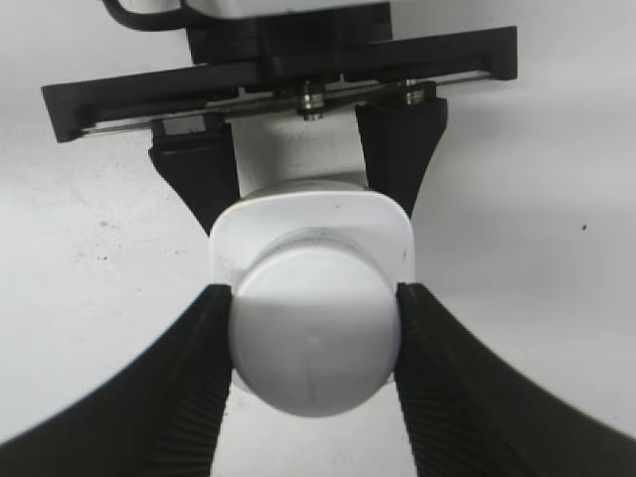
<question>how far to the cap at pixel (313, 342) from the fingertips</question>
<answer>2.4 centimetres from the fingertips.</answer>
